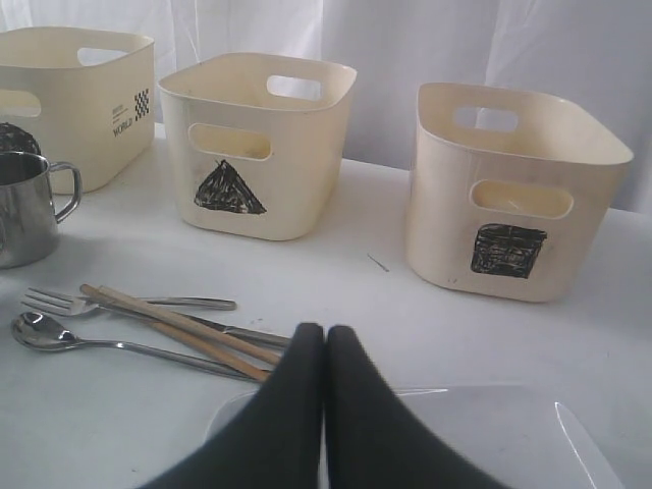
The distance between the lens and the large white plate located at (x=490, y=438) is 32.7 cm.
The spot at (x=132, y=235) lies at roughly 51.8 cm from the camera.
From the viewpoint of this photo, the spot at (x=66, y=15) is 88.1 cm away.
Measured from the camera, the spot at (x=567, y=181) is 37.6 cm away.
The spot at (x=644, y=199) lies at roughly 72.2 cm from the camera.
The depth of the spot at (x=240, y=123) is 44.7 cm.
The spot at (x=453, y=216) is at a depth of 41.9 cm.
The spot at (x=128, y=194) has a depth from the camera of 59.9 cm.
